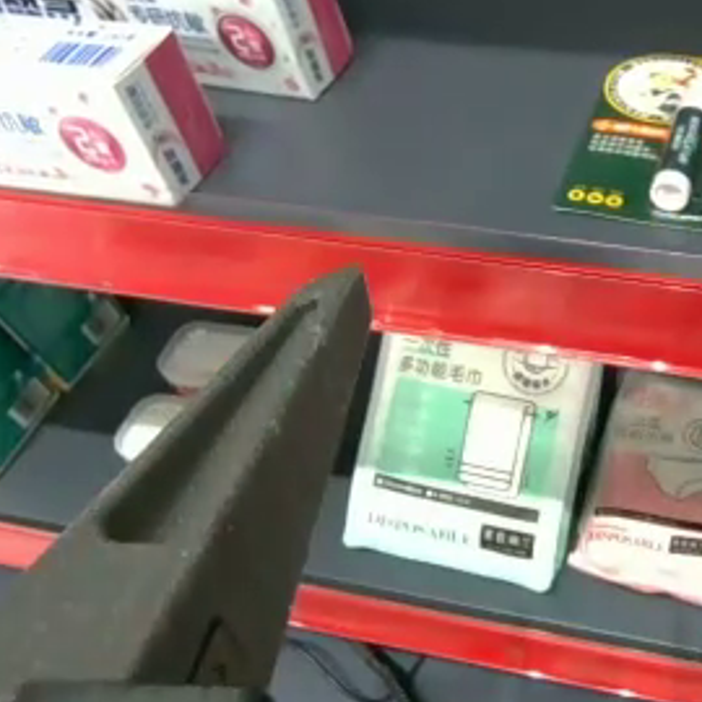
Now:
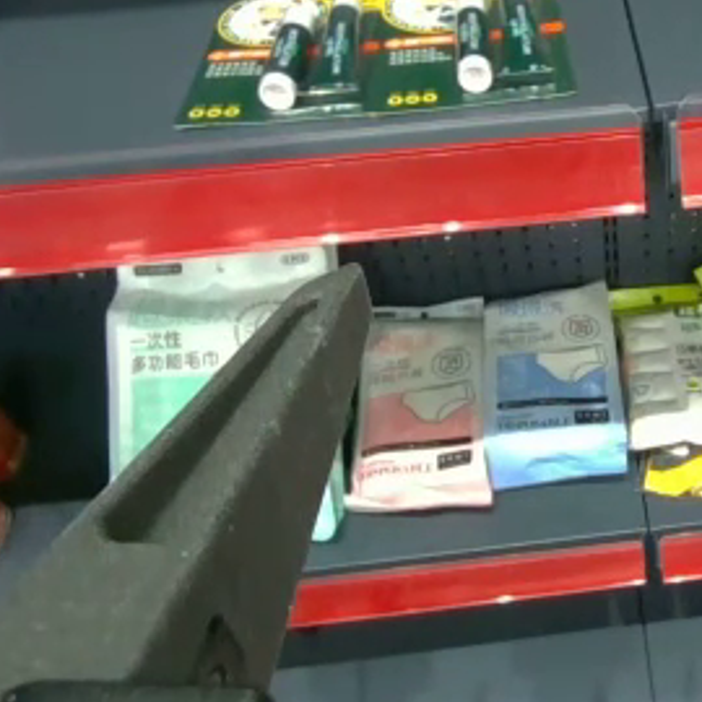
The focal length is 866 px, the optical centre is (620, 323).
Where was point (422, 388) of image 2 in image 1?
[669, 456]
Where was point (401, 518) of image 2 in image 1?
[619, 591]
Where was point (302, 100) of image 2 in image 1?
[695, 205]
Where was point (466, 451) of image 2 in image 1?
out of view
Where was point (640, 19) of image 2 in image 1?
out of view
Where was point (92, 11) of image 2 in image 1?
[478, 43]
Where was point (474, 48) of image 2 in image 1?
out of view
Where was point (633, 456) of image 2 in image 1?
out of view
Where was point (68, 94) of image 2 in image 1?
[448, 141]
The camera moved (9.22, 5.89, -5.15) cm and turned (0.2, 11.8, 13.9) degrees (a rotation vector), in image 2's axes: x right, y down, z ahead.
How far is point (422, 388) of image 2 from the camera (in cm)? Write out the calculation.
Match in image 1: (669, 456)
Lens distortion: small
With the camera's turn undone = (669, 456) rotated by (-0.2, -11.8, -13.9) degrees = (523, 466)
Disparity in x = 523 - 422 = 101 px
Pixels from centre = 523 - 620 = -97 px
Depth = (focal length * move right - pixels from centre * move ahead) / disparity = (866 * 9.22 - (-97) * (-5.15)) / 101 = (7984.52 - 499.55) / 101 = 7484.97 / 101 = 74.1 cm
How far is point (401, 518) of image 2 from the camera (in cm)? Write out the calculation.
Match in image 1: (619, 591)
Lens distortion: small
With the camera's turn undone = (619, 591) rotated by (-0.2, -11.8, -13.9) degrees = (506, 612)
Disparity in x = 506 - 401 = 105 px
Pixels from centre = 506 - 620 = -114 px
Depth = (focal length * move right - pixels from centre * move ahead) / disparity = (866 * 9.22 - (-114) * (-5.15)) / 105 = (7984.52 - 587.1) / 105 = 7397.42 / 105 = 70.5 cm
